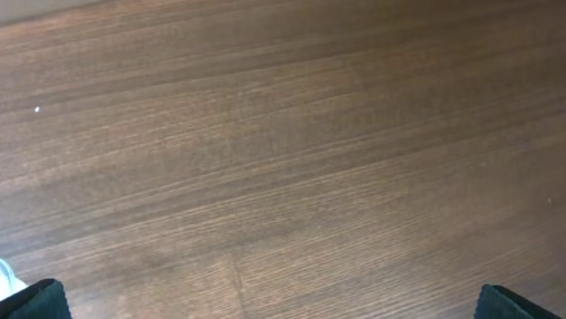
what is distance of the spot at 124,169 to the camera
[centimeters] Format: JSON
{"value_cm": 36.3}

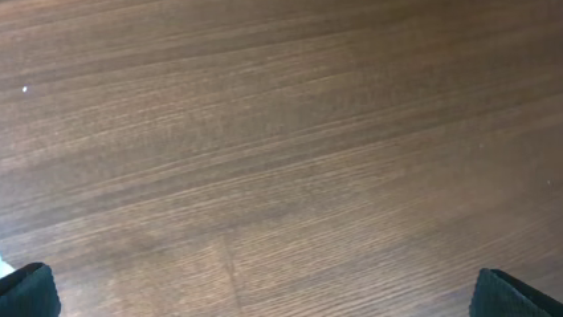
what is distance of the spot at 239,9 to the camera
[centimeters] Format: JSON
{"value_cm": 42.2}

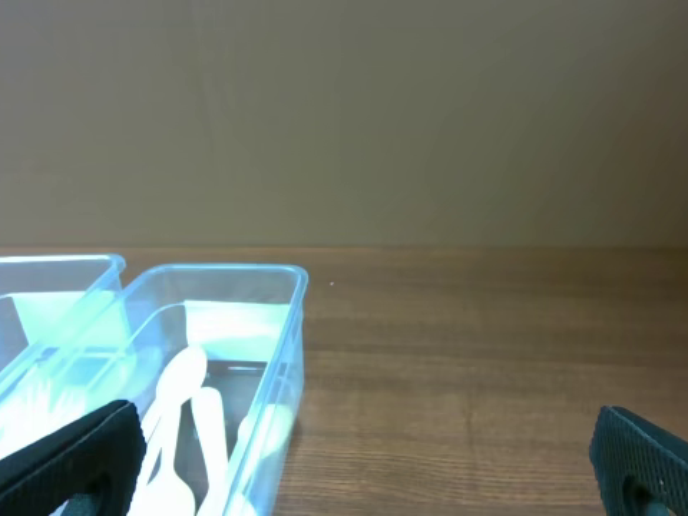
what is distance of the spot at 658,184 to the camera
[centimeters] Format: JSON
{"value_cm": 56.5}

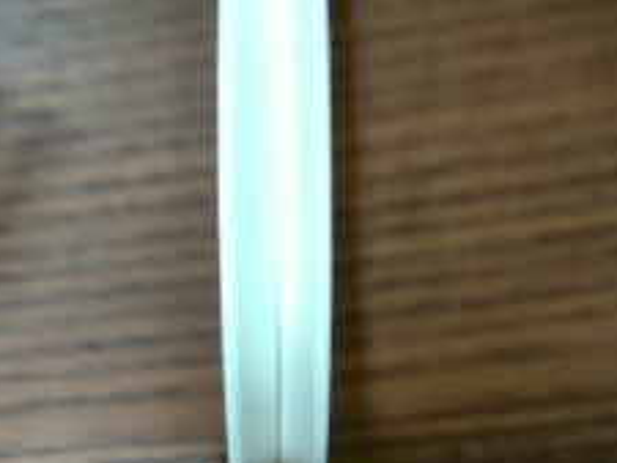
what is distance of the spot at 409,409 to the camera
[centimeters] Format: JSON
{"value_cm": 9.7}

